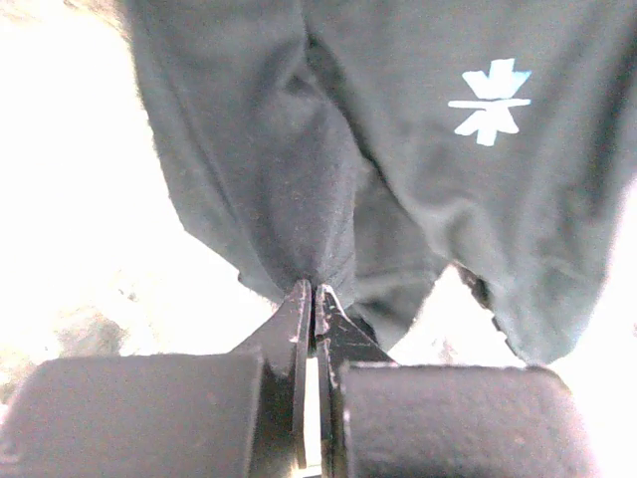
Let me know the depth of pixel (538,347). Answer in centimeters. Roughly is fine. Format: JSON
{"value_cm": 35}

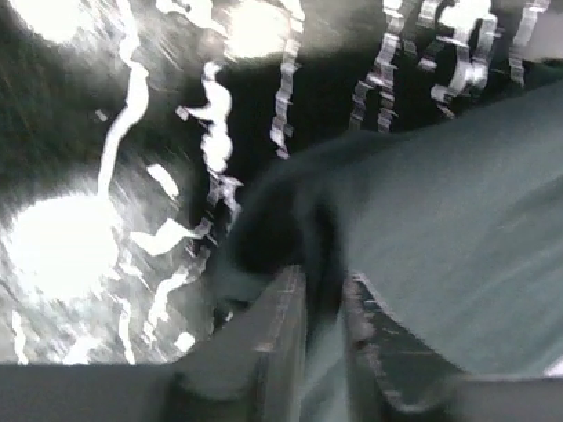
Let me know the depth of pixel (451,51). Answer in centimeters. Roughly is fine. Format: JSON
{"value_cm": 22}

